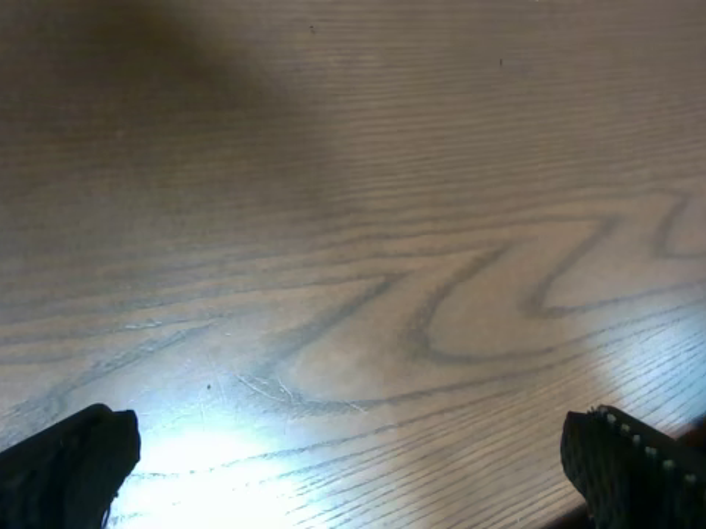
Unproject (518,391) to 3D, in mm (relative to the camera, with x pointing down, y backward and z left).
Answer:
(87, -325, -113)

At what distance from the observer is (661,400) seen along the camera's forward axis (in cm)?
38.7

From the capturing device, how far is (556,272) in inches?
13.39

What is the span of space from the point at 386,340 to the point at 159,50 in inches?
7.67

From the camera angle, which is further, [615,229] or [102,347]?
[615,229]

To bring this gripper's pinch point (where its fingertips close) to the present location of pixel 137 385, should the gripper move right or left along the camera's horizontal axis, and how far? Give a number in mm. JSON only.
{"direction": "left", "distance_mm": 102}

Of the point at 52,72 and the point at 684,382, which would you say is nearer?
the point at 52,72

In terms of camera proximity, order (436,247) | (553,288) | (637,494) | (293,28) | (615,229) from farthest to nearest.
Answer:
(615,229) → (553,288) → (436,247) → (293,28) → (637,494)

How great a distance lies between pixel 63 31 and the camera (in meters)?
0.215

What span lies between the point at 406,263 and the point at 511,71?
6.10 inches

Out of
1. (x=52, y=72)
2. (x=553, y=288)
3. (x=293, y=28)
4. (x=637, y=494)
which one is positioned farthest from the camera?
(x=553, y=288)

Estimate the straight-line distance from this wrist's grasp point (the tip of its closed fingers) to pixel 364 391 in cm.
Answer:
18.7

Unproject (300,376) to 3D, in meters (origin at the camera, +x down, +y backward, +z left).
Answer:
(0.062, -0.262, 0.029)

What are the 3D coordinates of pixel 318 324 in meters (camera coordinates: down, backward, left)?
(0.033, -0.266, 0.019)

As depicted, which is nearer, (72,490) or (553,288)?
(72,490)

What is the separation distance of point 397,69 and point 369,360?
17.4 cm

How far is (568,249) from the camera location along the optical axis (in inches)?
13.58

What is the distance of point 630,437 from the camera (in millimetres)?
81

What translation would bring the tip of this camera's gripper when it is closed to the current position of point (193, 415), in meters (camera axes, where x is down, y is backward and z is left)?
(0.042, -0.143, 0.079)

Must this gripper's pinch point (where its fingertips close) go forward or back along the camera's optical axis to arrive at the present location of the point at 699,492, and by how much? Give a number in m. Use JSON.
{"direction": "back", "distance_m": 0.030}

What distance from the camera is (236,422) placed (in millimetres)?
247

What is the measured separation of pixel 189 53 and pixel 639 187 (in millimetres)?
342

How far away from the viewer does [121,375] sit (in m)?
0.225

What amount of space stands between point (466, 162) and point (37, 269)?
9.62 inches

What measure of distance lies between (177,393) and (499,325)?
0.668 feet

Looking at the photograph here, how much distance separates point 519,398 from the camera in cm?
32.5

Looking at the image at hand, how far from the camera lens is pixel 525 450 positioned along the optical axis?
32.8 cm
